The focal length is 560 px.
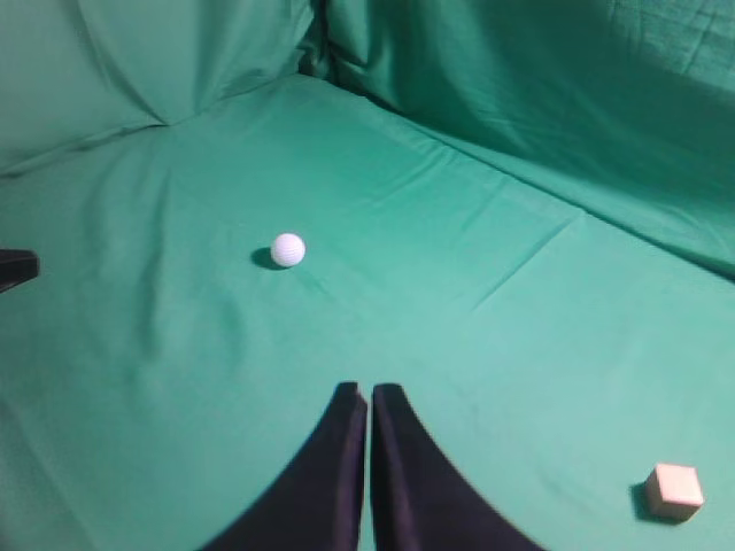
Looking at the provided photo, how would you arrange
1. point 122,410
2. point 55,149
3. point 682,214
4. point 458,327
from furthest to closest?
point 55,149
point 682,214
point 458,327
point 122,410

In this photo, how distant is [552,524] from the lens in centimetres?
47.1

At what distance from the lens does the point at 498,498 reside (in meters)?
0.485

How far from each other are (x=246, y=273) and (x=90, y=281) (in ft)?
0.590

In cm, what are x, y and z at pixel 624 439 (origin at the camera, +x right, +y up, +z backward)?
(23.7, -17.2, -53.0)

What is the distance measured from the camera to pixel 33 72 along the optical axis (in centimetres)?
75.2

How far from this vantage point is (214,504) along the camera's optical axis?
47.0 cm

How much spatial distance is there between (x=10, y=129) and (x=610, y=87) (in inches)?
31.37

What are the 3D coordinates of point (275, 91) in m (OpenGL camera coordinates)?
(-0.177, 0.306, -1.054)

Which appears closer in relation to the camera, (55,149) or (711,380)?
(711,380)

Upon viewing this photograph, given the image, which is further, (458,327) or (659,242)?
(659,242)

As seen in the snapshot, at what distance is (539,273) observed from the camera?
2.276 ft

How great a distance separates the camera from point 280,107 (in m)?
1.009

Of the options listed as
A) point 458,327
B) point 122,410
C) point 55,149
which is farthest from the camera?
point 55,149

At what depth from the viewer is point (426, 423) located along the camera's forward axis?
1.760 ft

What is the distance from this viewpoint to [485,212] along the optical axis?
31.02 inches

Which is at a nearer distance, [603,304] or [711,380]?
[711,380]

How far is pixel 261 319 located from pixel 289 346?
2.03 inches

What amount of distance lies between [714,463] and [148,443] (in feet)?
1.673

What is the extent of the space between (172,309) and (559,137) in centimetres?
57.0

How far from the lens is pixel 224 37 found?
91.3 cm

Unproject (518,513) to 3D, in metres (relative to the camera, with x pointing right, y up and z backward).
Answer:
(0.124, -0.217, -0.476)

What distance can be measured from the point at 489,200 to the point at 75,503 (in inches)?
23.90
